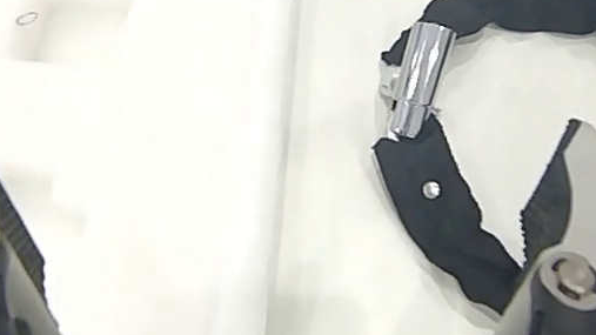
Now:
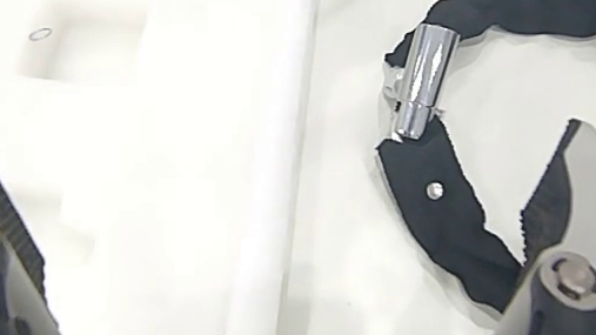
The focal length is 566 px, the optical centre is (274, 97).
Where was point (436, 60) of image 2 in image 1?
[432, 58]
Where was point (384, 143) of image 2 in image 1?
[381, 142]
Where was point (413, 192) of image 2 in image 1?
[409, 191]
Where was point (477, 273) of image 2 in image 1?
[475, 273]
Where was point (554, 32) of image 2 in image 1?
[551, 29]
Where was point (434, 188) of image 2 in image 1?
[430, 187]
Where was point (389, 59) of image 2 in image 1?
[385, 57]
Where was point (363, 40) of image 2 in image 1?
[360, 38]
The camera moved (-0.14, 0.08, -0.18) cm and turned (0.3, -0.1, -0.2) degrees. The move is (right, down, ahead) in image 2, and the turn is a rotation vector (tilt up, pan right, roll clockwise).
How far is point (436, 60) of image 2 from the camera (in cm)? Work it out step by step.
Match in image 1: (432, 58)
Lens distortion: small
Corrected for the turn = (432, 58) rotated by (-0.3, 0.1, 0.2) degrees = (433, 62)
Disparity in x = 433 − 436 = -3 px, too small to triangulate
Depth ≈ 24.2 cm
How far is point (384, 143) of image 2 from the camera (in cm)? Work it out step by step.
Match in image 1: (381, 142)
Lens distortion: small
Corrected for the turn = (381, 142) rotated by (-0.3, 0.1, 0.2) degrees = (382, 145)
Disparity in x = 382 − 384 = -2 px, too small to triangulate
Depth ≈ 24.4 cm
